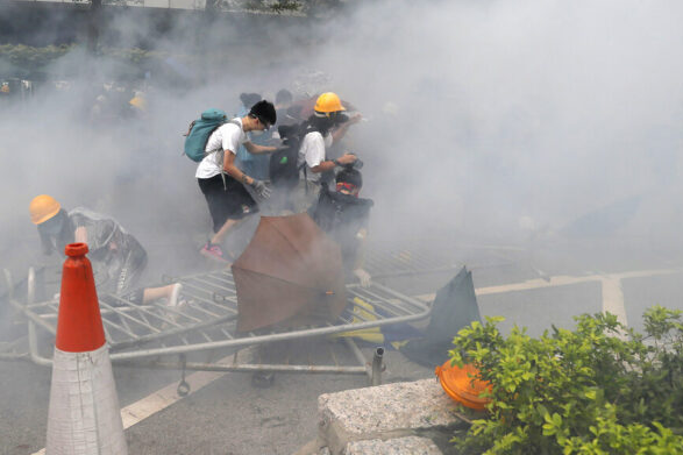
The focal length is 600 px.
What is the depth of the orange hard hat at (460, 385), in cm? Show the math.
Edges: (441, 364), (485, 408)
Actual span ~ 19.0 cm
Span in the image = sqrt((485 - 441)**2 + (408 - 364)**2) = 62 px
Depth = focal length * actual span / span in the image = 600 * 19.0 / 62 = 183.9 cm
